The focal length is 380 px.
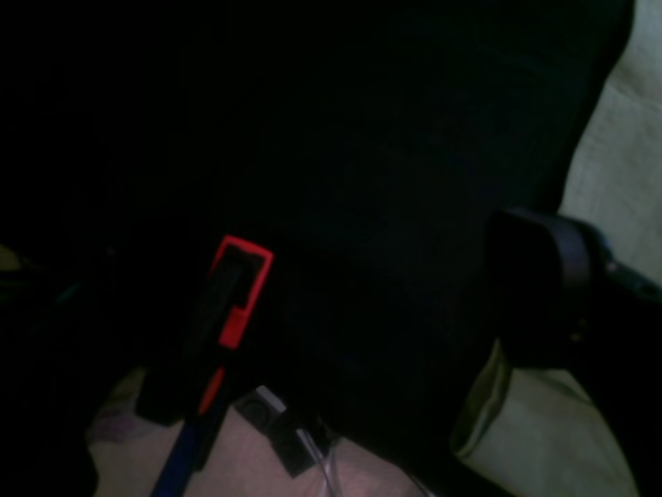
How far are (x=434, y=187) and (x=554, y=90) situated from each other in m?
0.097

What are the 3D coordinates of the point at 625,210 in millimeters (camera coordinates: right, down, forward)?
(168, -22, 203)

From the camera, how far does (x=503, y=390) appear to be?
0.185 meters

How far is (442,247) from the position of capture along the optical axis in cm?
20.8

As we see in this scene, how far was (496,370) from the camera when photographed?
191 millimetres

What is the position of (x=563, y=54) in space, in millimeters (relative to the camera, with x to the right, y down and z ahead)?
(144, -120, 223)

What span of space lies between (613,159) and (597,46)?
74 mm

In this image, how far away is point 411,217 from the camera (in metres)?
0.210

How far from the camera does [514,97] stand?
220 millimetres

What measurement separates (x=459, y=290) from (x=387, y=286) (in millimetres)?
40

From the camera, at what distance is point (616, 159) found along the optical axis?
210mm

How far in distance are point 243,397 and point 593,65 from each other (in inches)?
11.13

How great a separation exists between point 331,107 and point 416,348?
146mm

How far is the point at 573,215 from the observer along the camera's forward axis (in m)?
0.204

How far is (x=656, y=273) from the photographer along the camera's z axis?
0.652ft

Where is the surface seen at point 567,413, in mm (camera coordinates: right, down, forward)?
(125, 87, 189)

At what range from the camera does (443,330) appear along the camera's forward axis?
20.1 cm

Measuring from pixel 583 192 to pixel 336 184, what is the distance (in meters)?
0.141
